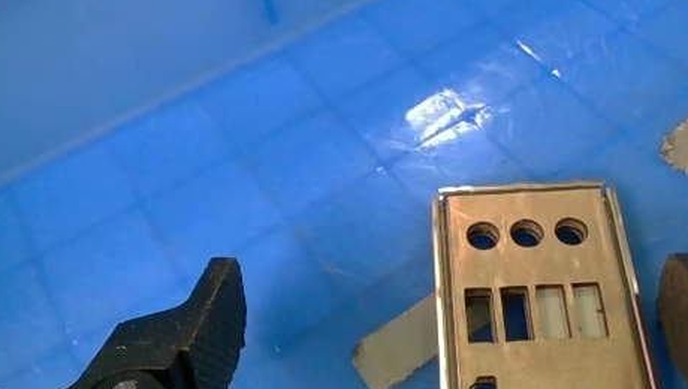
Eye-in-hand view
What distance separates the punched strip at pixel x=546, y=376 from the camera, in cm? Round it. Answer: 15 cm
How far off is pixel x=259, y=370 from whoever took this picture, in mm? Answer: 167 mm
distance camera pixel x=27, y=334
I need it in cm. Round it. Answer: 18 cm
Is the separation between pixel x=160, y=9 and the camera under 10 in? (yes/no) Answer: yes
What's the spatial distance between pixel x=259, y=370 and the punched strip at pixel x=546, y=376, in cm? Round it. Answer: 7 cm
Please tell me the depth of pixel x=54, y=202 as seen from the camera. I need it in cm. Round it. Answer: 21 cm
